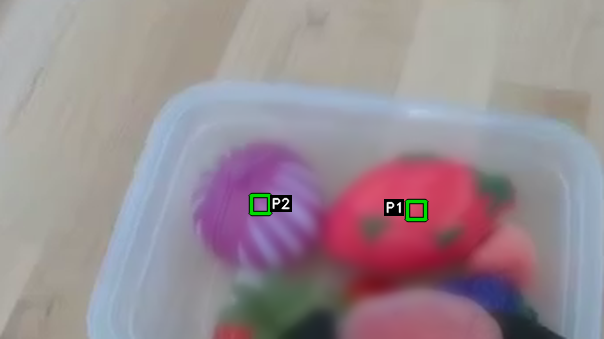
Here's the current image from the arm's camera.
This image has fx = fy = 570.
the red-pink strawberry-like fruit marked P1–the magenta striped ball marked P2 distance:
60 millimeters.
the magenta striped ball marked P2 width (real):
52 millimeters.
